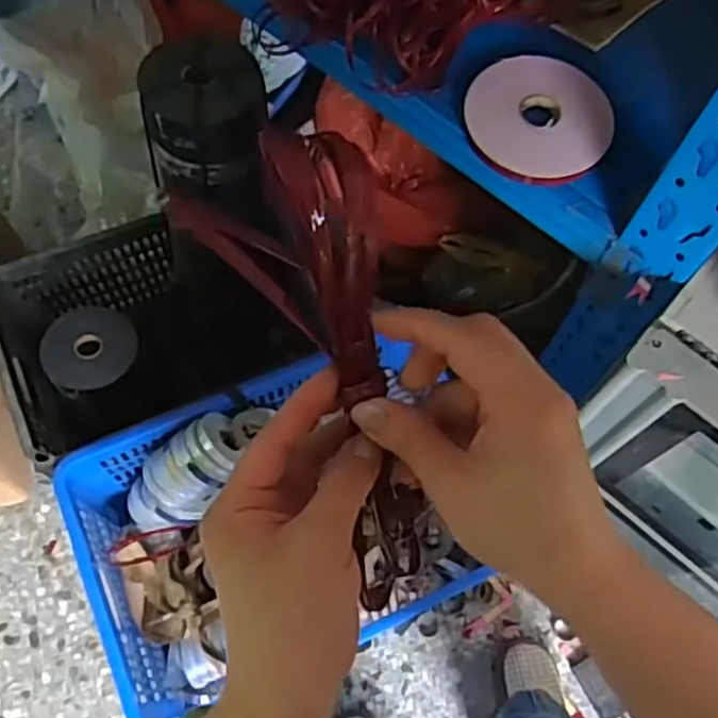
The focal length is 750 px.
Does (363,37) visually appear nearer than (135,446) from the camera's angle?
Yes

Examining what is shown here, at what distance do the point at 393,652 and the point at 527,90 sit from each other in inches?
38.12

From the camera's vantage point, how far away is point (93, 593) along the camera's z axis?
3.417 feet

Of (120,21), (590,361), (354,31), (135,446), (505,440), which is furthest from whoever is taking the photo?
(120,21)

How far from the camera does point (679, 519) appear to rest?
0.828 m

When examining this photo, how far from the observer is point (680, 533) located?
83.7cm

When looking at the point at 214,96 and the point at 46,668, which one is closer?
the point at 214,96

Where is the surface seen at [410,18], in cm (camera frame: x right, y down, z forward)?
(4.8, -31.9, 70.3)

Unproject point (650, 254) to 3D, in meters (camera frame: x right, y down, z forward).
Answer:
(0.268, -0.096, 0.682)

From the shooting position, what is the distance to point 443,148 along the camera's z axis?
2.500 ft

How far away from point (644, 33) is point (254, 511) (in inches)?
27.82

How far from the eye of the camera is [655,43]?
0.775 m

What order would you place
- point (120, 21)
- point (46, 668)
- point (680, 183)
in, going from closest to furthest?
point (680, 183)
point (46, 668)
point (120, 21)

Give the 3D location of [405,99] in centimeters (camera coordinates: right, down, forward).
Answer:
(4.8, -26.2, 75.9)

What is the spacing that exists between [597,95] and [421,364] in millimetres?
526

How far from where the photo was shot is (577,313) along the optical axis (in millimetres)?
834

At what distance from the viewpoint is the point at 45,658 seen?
1293 mm

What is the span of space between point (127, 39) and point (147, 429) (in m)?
0.793

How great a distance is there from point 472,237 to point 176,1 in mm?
815

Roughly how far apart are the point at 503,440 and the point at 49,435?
1168 mm

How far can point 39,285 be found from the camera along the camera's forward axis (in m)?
1.286

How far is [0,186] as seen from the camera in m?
1.642

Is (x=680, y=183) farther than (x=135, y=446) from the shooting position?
No
